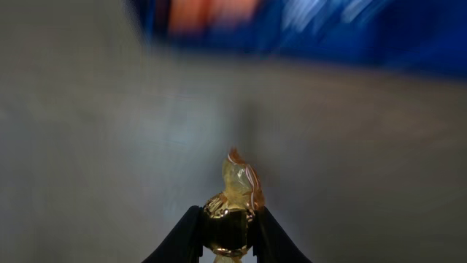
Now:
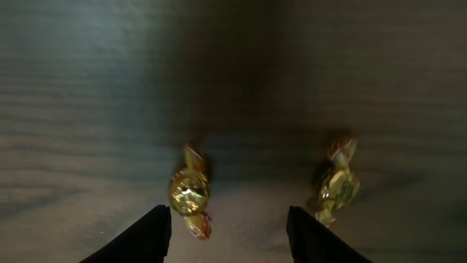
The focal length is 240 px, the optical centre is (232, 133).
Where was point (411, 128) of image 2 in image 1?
out of view
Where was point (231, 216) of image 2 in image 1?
out of view
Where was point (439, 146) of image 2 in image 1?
out of view
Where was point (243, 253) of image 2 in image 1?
out of view
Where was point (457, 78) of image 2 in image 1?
out of view
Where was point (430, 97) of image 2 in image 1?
out of view
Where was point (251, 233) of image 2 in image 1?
out of view
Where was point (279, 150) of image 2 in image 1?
out of view
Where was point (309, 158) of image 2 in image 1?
out of view
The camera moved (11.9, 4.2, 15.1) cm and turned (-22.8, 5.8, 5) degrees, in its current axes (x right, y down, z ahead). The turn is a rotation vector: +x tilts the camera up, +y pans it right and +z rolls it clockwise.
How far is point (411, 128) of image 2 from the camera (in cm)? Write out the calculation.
Match in image 1: out of view, so can't triangulate
Depth by eye ≈ 12.8 cm
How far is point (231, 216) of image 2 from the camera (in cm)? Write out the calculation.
Match in image 1: out of view, so can't triangulate
Depth by eye ≈ 13.9 cm
